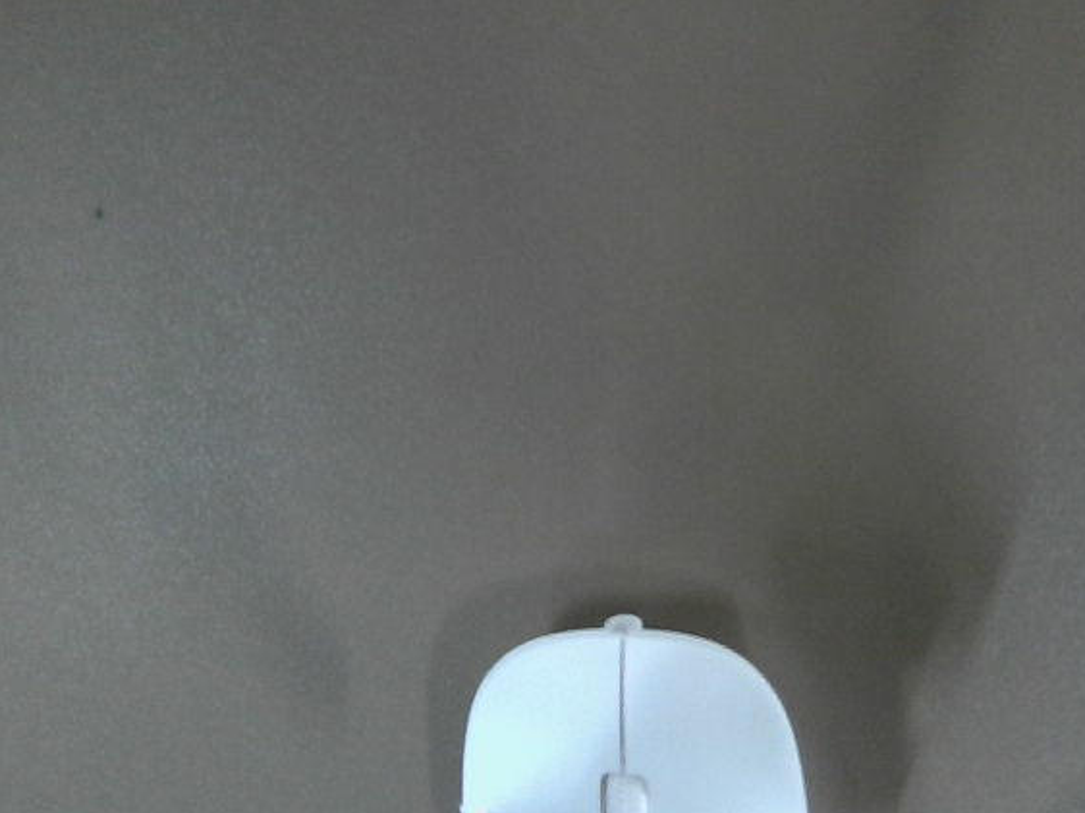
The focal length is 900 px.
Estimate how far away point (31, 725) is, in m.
0.19
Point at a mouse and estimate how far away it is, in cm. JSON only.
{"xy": [634, 767], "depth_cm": 14.2}
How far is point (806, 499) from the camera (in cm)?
14.2
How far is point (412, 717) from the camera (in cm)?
17.1
